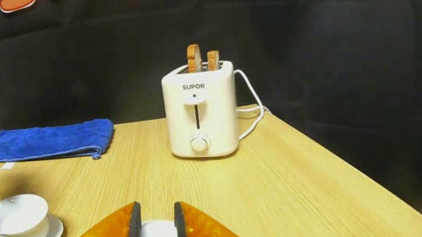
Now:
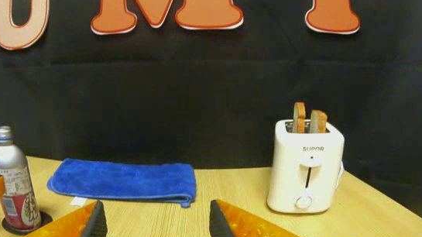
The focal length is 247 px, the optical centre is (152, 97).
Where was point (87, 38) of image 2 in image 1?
[0, 18]
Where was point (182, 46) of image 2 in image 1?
[79, 10]
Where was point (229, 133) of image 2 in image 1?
[138, 85]
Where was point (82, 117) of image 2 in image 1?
[8, 91]
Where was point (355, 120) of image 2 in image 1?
[271, 60]
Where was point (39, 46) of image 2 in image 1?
out of view
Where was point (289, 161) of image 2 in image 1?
[175, 102]
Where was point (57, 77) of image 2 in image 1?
out of view
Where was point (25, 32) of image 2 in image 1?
out of view
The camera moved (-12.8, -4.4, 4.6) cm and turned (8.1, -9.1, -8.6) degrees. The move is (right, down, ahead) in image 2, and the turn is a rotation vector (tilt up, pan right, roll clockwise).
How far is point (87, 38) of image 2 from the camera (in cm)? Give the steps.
In image 1: (0, 18)
Lens distortion: too large to triangulate
Depth ≈ 61.0 cm
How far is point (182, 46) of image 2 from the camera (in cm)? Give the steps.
In image 1: (79, 10)
Lens distortion: too large to triangulate
Depth ≈ 56.3 cm
